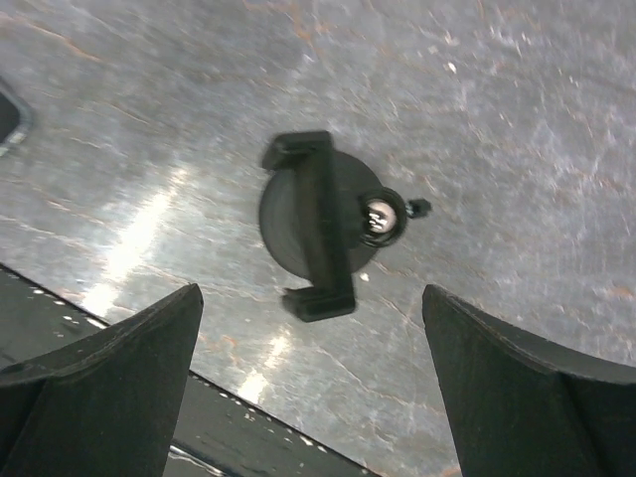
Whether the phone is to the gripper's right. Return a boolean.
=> False
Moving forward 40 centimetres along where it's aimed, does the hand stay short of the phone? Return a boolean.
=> False
